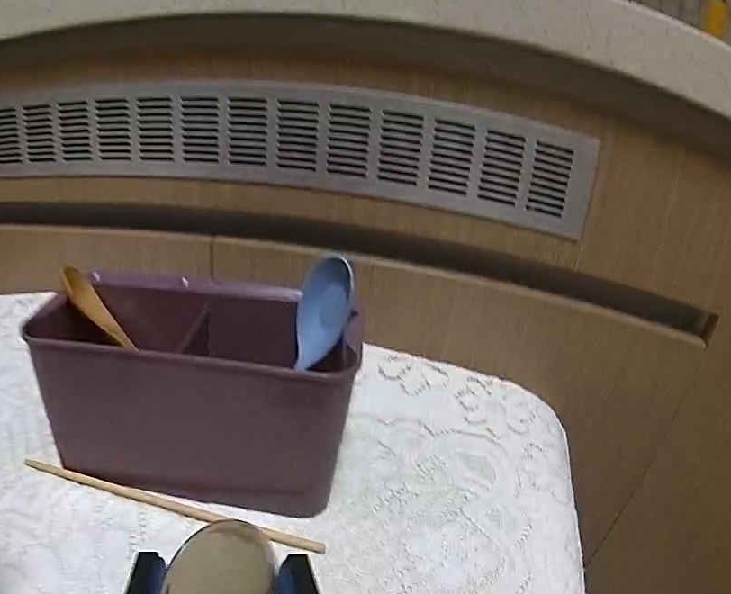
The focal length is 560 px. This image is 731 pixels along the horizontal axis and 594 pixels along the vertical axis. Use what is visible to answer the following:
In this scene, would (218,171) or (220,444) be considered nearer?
(220,444)

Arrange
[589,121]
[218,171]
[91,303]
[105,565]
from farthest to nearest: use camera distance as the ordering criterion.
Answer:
[218,171]
[589,121]
[91,303]
[105,565]

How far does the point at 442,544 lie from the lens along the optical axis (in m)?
0.309

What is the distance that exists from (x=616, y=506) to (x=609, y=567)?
106 mm

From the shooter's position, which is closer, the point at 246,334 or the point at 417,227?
the point at 246,334

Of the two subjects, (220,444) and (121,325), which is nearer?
(220,444)

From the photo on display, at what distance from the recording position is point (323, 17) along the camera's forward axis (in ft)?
1.142

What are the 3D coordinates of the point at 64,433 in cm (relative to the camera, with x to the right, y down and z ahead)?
(-18.1, 7.9, 29.2)

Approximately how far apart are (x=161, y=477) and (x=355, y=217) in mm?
240

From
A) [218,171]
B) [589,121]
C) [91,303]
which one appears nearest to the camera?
[91,303]

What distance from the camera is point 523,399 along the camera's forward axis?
450 millimetres

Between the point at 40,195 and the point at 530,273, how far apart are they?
42.7cm

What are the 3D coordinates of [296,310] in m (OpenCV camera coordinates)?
(-0.041, 0.008, 0.332)

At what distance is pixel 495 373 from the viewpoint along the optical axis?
0.472 meters

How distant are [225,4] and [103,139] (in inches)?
6.31

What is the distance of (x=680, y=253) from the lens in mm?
405

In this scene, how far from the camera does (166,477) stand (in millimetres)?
301

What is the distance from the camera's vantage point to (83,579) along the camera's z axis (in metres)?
0.242

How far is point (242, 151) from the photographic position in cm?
41.4

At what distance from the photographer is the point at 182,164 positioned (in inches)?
16.54

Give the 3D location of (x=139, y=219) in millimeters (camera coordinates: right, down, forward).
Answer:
(-193, -74, 458)

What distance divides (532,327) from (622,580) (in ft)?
1.209

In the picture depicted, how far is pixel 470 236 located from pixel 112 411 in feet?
0.941
